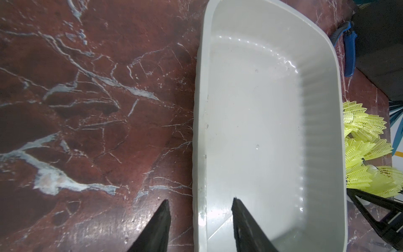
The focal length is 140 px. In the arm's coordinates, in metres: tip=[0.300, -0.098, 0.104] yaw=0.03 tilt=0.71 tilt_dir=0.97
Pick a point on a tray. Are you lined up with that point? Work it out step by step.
Tray: at (200, 109)
Spot straight below the gripper: (169, 175)
Gap right in the picture ≈ 0.011 m
Gap up in the picture ≈ 0.067 m
Picture right, in the arm's axes = (cos(yaw), sin(yaw)) = (cos(0.03), sin(0.03)) = (1.000, 0.030)
Picture up, in the arm's axes = (-sin(yaw), cos(yaw)) = (-0.030, 1.000)
Move = gap right × picture right + gap up × picture up = 0.011 × (1.000, 0.030) + 0.067 × (-0.030, 1.000) = (0.009, 0.067) m
Goal = tip + move = (0.300, -0.098) + (0.009, 0.067) = (0.309, -0.031) m
Distance to move = √(0.009² + 0.067²) = 0.068 m
Lined up (within 0.02 m)? 0.068 ≥ 0.02, so no
